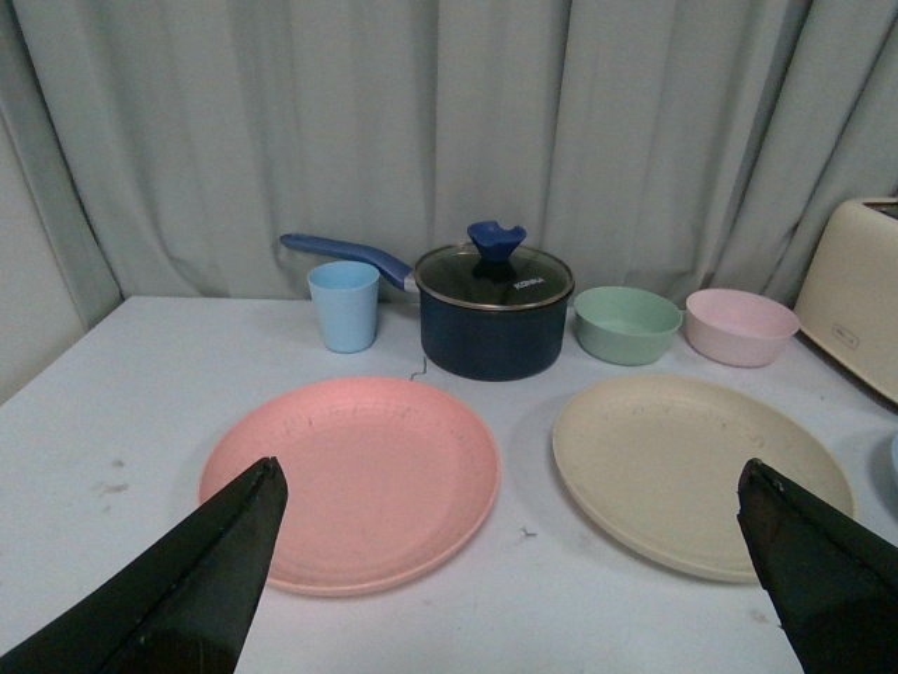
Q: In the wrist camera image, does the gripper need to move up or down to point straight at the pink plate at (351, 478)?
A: down
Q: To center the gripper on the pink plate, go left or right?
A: left
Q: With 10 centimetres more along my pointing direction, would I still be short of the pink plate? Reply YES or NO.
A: YES
